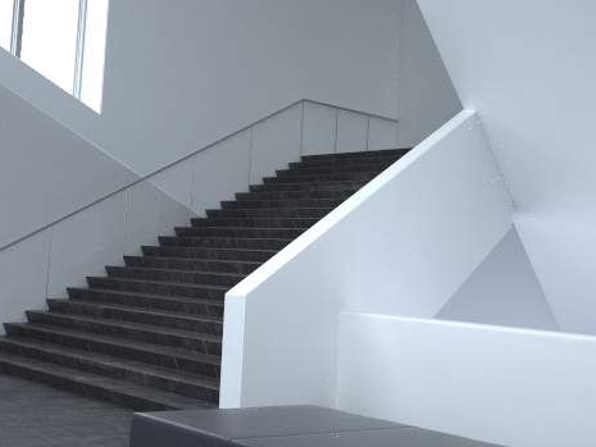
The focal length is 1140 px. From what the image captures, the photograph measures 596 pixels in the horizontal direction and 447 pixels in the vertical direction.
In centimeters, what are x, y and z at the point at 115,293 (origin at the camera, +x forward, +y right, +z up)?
(1600, -254, -97)

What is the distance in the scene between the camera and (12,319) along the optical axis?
54.2 feet

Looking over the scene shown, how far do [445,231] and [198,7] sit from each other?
7252 millimetres

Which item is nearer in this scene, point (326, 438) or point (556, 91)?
point (326, 438)

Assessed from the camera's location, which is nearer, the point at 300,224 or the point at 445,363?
the point at 445,363

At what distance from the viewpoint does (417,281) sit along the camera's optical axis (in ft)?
44.9

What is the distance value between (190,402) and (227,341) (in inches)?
48.1

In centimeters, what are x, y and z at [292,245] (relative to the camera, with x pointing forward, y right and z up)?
(1136, -5, -21)

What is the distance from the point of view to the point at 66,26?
17.9 metres

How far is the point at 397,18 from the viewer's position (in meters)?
24.5

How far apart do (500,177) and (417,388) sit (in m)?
6.02

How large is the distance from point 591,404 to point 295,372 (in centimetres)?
303

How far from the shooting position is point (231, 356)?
10.3 m

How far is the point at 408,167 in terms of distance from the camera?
13.4m

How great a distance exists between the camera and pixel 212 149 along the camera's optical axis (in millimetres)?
19823

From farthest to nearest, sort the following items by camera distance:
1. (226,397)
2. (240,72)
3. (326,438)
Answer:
1. (240,72)
2. (226,397)
3. (326,438)

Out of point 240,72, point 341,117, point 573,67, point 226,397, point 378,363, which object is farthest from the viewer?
point 341,117

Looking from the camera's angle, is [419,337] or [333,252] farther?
[333,252]

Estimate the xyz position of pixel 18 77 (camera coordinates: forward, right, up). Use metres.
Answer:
(16.45, -4.07, 2.13)

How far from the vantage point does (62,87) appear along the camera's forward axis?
58.7 ft

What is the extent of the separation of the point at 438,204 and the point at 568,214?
2.54m

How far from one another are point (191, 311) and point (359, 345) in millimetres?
3411

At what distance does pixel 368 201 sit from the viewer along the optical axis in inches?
492
